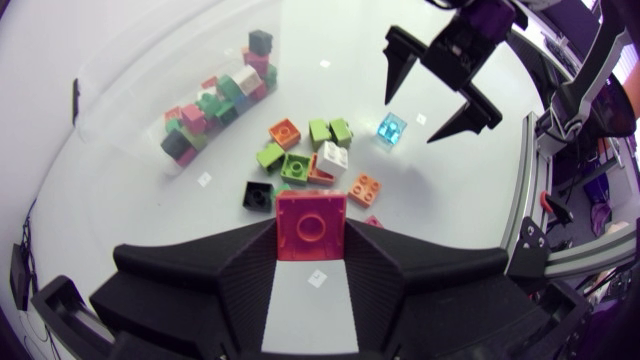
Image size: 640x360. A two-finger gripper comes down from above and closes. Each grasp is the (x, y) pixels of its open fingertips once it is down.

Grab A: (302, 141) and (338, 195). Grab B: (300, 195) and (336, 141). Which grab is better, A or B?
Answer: B

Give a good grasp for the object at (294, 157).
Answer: [[299, 191], [302, 149]]

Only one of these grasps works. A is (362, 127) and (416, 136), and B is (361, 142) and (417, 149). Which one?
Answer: A

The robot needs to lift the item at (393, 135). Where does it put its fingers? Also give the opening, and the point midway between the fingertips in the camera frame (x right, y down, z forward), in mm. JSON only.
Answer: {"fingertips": [[374, 121], [406, 142]], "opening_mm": 56, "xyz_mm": [117, -46, 315]}

